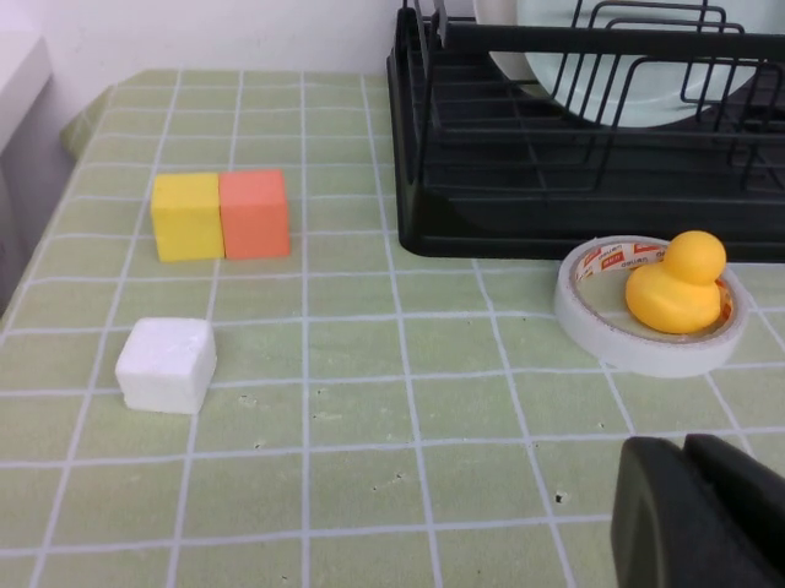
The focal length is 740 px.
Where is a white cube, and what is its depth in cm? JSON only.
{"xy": [167, 363], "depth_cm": 33.4}
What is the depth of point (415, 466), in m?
0.323
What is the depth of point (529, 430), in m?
0.341
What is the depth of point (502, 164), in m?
0.477
